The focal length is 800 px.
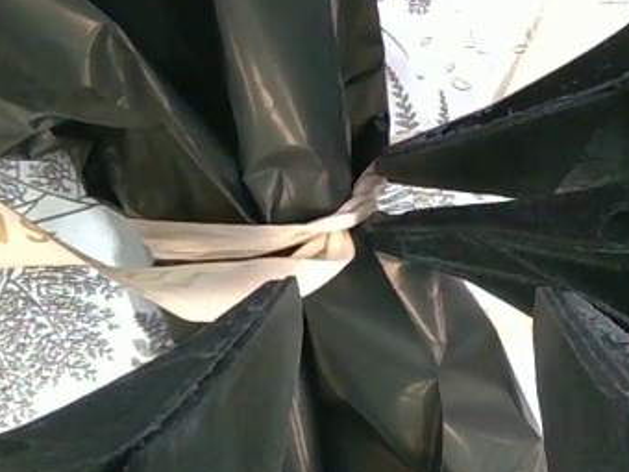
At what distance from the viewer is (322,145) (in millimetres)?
207

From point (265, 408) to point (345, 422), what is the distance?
11.7 cm

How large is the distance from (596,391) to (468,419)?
162mm

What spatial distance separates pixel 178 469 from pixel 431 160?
0.15 metres

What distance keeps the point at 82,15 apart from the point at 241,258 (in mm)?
71

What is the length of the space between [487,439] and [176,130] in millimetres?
139

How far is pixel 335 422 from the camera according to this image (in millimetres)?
231

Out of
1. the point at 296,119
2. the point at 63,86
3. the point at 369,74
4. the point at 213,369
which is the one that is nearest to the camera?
the point at 213,369

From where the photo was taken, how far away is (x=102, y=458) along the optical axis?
7.3cm

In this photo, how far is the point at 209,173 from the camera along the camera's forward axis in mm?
198

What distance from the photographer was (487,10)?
0.32 metres

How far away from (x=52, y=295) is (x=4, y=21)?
0.11 metres

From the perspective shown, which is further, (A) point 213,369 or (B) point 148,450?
(A) point 213,369

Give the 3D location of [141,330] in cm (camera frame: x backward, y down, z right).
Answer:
(-26.6, 3.0, -5.4)

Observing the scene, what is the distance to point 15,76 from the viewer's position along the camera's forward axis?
0.567 feet

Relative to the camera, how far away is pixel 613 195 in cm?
16.4

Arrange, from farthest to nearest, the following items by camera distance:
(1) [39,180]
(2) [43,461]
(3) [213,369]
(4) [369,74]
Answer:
(1) [39,180]
(4) [369,74]
(3) [213,369]
(2) [43,461]

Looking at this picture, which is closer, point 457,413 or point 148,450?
point 148,450

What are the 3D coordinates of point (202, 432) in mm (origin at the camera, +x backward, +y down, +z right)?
(-87, 21, -11)

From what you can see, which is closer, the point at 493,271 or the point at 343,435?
the point at 493,271

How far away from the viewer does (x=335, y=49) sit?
0.20 metres

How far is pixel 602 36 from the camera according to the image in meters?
0.36

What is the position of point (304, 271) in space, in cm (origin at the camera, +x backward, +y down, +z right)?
(-20.8, 0.9, -0.2)
